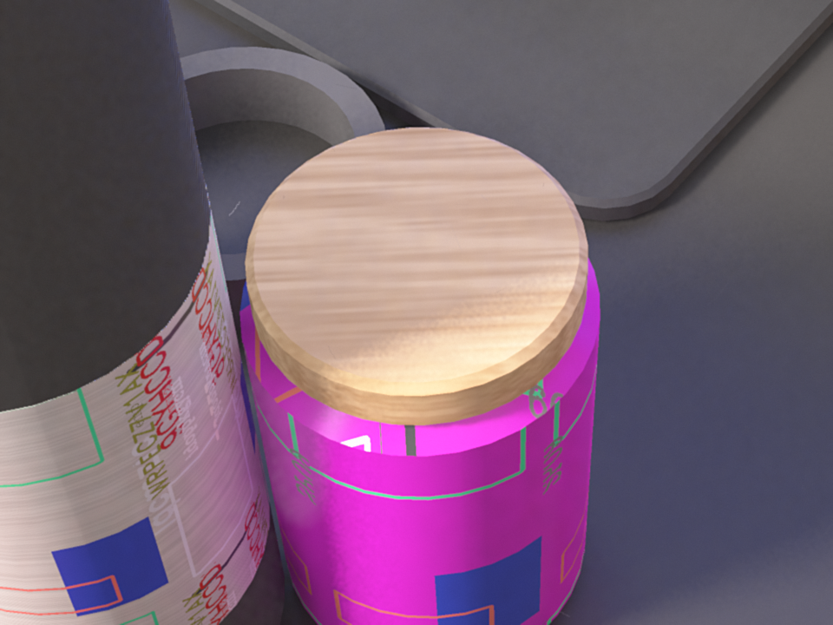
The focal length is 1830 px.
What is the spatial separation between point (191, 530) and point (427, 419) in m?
0.064

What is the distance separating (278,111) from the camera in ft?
1.957

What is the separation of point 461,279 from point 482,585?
87 mm

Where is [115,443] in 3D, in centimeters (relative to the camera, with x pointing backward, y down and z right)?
(-36.8, 2.6, -6.1)

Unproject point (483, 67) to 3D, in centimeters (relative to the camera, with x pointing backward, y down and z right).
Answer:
(-59.8, -8.0, 2.2)

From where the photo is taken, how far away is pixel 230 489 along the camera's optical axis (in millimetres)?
419

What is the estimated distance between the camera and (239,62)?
58.4 cm

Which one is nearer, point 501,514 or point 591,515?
point 501,514

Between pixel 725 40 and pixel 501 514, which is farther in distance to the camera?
pixel 725 40

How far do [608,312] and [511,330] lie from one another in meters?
0.168

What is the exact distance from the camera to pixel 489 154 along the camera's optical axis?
0.415 meters

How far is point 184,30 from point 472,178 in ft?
0.805

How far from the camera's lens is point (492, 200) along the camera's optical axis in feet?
1.335

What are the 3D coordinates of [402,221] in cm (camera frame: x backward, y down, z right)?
(-40.4, -2.0, -0.3)

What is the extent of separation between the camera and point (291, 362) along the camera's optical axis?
1.274 feet

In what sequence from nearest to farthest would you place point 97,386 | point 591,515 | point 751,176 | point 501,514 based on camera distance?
point 97,386, point 501,514, point 591,515, point 751,176

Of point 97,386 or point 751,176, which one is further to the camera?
point 751,176

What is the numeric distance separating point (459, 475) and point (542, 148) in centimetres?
20.0

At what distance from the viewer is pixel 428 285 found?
39.3cm

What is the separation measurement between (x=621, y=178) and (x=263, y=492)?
0.176 metres

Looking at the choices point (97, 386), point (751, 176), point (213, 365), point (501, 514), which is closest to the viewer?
point (97, 386)

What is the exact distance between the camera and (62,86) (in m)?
0.295

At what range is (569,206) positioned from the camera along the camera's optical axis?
1.330 feet
